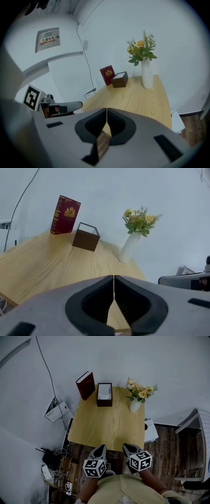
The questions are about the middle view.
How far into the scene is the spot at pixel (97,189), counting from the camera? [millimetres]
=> It's about 529 mm away.
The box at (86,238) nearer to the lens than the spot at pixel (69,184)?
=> Yes.
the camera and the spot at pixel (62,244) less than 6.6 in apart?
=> No.
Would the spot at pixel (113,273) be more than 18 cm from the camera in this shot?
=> Yes.
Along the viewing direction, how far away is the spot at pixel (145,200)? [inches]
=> Roughly 22.2 in from the viewpoint.
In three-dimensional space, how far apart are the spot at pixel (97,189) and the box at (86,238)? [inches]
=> Straight line: 16.5 in.
